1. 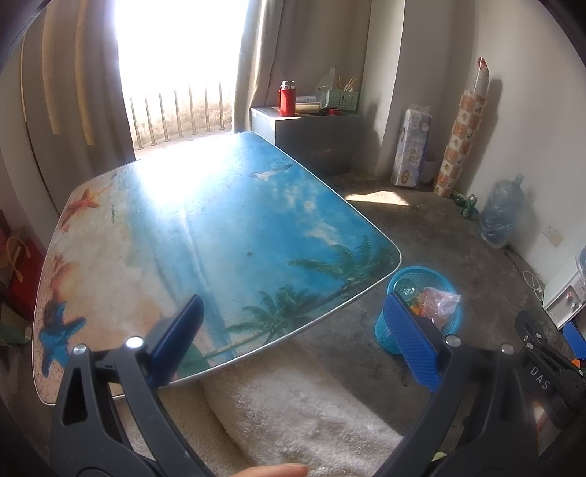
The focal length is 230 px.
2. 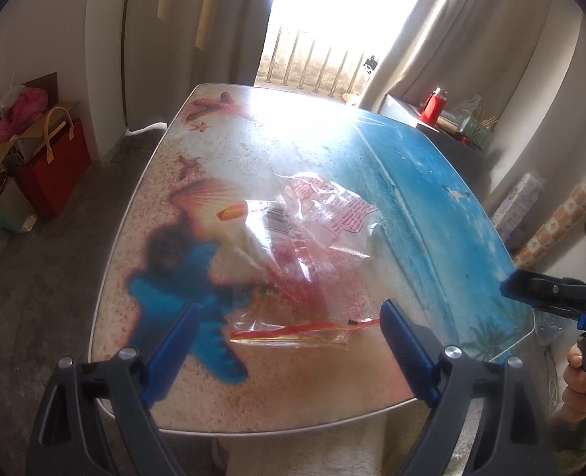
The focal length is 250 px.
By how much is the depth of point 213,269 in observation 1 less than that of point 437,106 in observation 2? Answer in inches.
23.0 inches.
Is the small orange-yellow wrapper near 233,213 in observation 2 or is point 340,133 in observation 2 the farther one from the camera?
Point 340,133 in observation 2.
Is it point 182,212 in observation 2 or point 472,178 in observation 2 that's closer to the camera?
Point 182,212 in observation 2.
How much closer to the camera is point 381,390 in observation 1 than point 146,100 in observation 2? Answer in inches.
15.0 inches.
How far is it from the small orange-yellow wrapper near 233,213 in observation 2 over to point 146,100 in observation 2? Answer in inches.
Approximately 45.1 inches.
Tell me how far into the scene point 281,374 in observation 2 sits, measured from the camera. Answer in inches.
Approximately 6.1 inches.
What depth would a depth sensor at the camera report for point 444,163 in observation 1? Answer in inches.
Approximately 49.2 inches.
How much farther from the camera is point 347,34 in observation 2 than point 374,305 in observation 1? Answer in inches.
29.9 inches.
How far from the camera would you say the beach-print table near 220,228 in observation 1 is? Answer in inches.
Approximately 12.5 inches.
